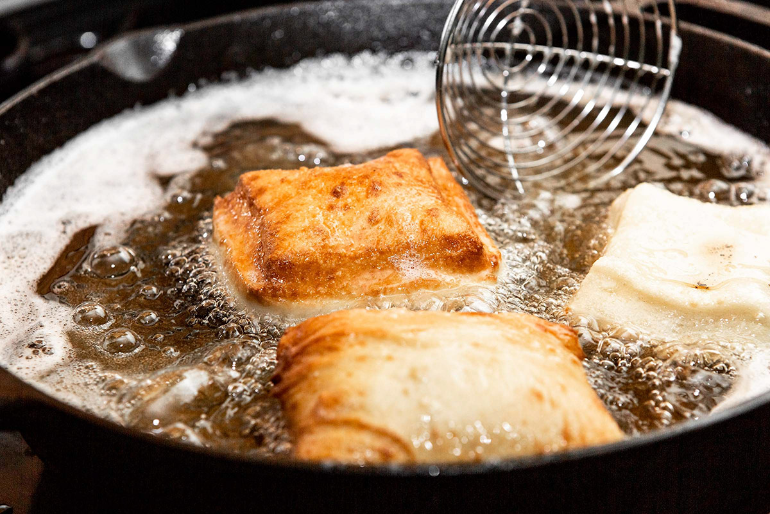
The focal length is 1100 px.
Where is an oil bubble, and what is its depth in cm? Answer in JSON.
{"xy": [112, 261], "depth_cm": 37.3}
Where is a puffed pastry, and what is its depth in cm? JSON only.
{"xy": [435, 386], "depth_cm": 27.9}
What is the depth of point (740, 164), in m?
0.431
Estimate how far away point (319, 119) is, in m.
0.471
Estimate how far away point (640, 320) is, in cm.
33.3
